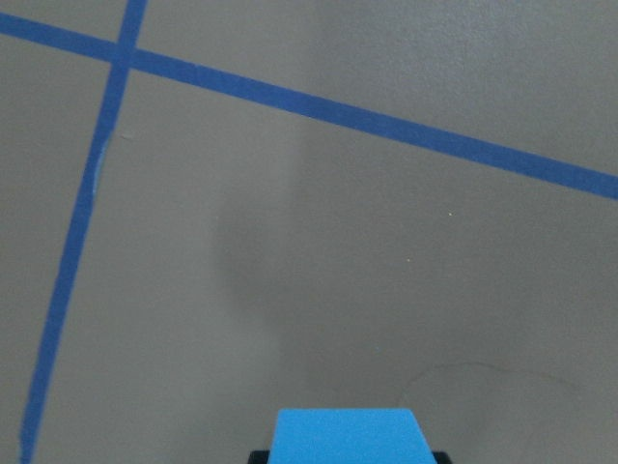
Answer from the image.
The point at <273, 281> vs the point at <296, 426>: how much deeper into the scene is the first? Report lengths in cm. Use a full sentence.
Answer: Relative to the camera, the point at <273, 281> is deeper than the point at <296, 426> by 7.3 cm.
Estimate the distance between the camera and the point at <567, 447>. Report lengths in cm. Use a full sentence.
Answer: The depth at the point at <567, 447> is 20.6 cm.
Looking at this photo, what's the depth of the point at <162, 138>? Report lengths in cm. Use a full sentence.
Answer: As far as I can tell, the point at <162, 138> is 22.1 cm from the camera.
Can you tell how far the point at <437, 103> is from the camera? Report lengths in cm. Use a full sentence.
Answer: Seen from the camera, the point at <437, 103> lies at a depth of 20.9 cm.
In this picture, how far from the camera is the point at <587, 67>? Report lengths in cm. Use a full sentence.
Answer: The point at <587, 67> lies at roughly 20.3 cm from the camera.
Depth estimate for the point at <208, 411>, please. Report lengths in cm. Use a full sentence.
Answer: In camera coordinates, the point at <208, 411> has a depth of 22.1 cm.
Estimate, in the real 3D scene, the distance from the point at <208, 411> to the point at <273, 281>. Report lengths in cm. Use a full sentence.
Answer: The point at <208, 411> and the point at <273, 281> are 7.3 cm apart.
